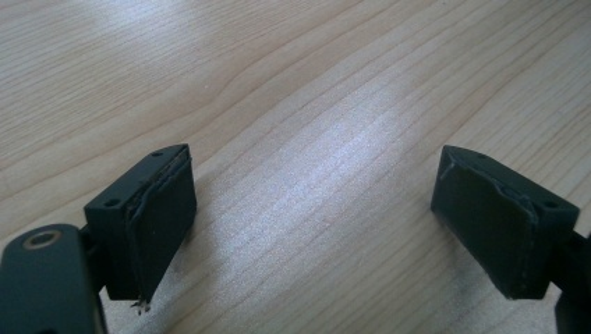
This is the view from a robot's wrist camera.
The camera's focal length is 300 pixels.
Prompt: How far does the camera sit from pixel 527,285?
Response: 2.4 in

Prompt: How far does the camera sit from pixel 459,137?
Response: 4.6 in

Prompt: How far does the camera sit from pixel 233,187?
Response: 4.2 in

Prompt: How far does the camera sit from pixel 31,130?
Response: 4.5 in

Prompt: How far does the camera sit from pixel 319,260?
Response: 3.8 in

